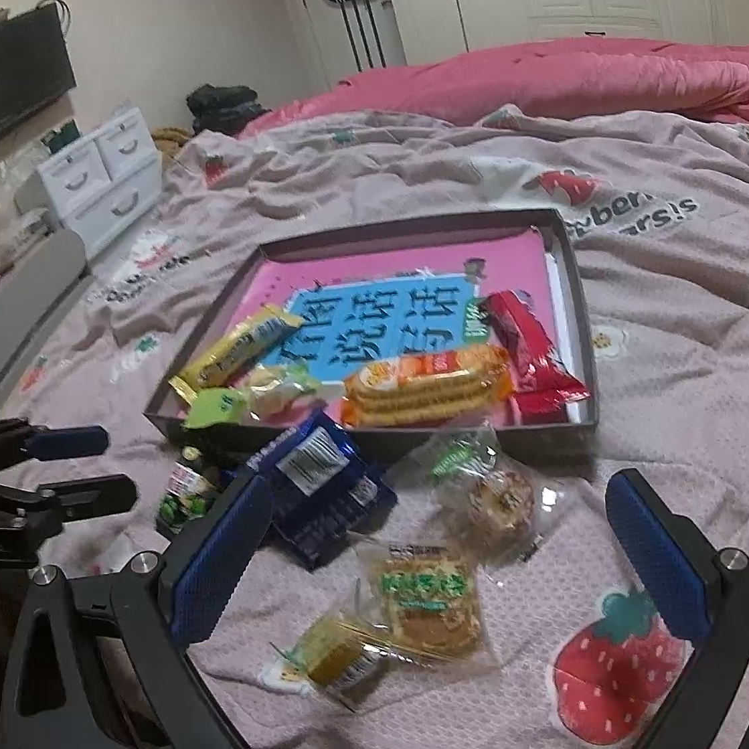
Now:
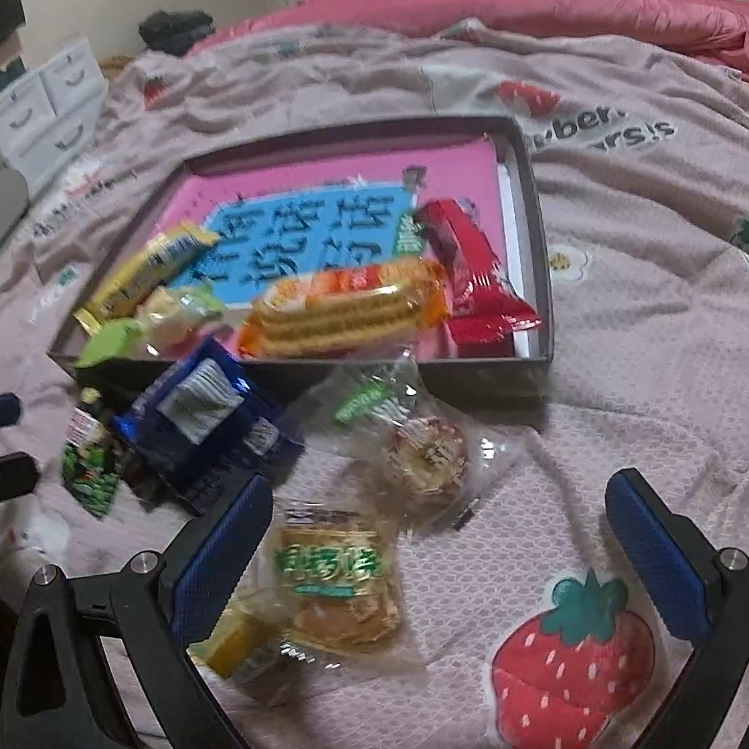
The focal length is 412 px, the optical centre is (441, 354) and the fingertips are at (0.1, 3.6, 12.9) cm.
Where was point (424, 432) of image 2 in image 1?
[501, 482]
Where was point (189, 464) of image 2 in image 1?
[299, 512]
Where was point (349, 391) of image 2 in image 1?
[440, 453]
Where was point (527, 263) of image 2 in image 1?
[575, 344]
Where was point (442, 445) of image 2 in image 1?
[515, 492]
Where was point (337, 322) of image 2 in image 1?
[424, 399]
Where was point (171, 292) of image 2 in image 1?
[271, 369]
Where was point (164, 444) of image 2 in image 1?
[278, 496]
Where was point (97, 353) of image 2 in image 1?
[206, 417]
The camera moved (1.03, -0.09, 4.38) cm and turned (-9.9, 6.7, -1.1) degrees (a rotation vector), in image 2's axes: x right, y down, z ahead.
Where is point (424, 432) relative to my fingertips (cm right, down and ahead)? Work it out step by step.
In image 1: (501, 482)
Lens distortion: too large to triangulate
Depth: about 13.3 cm
Right of the camera = (x - centre x) * depth / focal length = (424 - 441) * 13.3 / 412 = -0.5 cm
Down from the camera = (y - centre y) * depth / focal length = (432 - 354) * 13.3 / 412 = 2.5 cm
From the fingertips = (right, down, depth) - fingertips = (-0.5, 2.5, 13.3) - (0.1, 3.6, 12.9) = (-0.6, -1.1, 0.4) cm
Between the fingers? maybe
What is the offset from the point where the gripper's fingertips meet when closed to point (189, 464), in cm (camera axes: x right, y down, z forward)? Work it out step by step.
In image 1: (299, 512)
Lens distortion: too large to triangulate
Depth: about 14.1 cm
Right of the camera: about -10.3 cm
Down from the camera: about 4.5 cm
From the fingertips = (right, down, depth) - fingertips = (-10.3, 4.5, 14.1) - (0.1, 3.6, 12.9) = (-10.4, 0.9, 1.2) cm
Between the fingers? no
